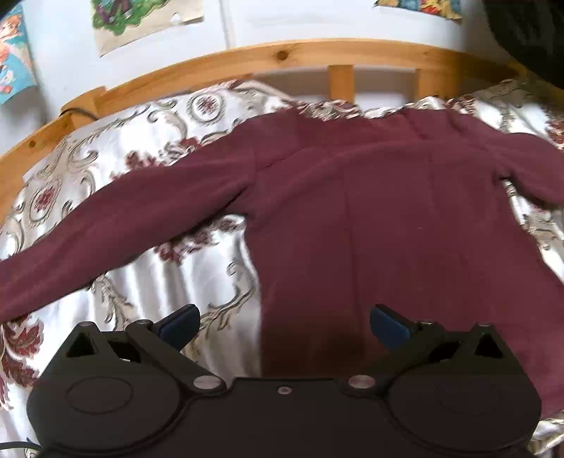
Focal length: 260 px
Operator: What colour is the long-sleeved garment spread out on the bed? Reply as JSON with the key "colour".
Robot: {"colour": "maroon"}
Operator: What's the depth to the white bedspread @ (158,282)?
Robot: Approx. 8.8 inches.
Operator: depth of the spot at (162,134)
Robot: Approx. 12.5 inches.
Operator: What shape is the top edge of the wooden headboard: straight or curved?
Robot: Gently curved
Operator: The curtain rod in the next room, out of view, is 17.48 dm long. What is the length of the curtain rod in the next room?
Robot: The curtain rod in the next room is 17.48 dm long.
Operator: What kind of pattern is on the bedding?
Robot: Floral with swirling scrolls
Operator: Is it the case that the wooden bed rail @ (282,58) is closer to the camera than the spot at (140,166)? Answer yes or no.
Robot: No.
